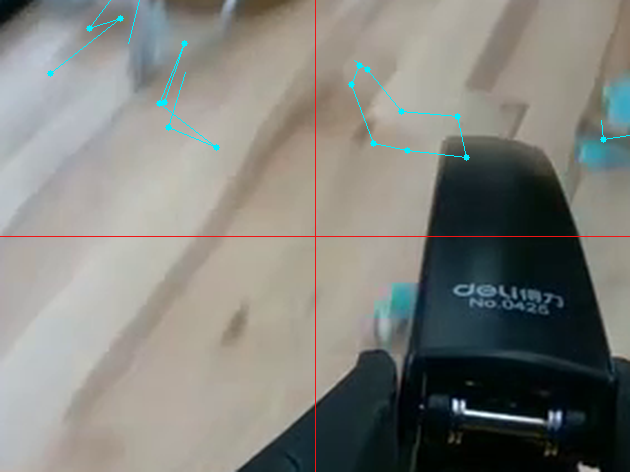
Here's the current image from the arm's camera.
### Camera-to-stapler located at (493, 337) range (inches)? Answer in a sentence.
Its depth is about 3.8 inches.

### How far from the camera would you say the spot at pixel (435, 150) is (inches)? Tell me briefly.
Estimated at 17.2 inches.

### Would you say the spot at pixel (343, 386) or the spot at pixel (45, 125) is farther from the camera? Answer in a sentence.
My answer is the spot at pixel (45, 125).

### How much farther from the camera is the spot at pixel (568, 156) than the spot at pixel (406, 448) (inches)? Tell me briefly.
Around 12.5 inches deeper.

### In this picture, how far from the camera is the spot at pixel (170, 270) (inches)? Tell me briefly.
Maybe 15.9 inches.

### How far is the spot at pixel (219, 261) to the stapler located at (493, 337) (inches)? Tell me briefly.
roughly 12.4 inches

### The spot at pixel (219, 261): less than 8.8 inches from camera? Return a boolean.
False

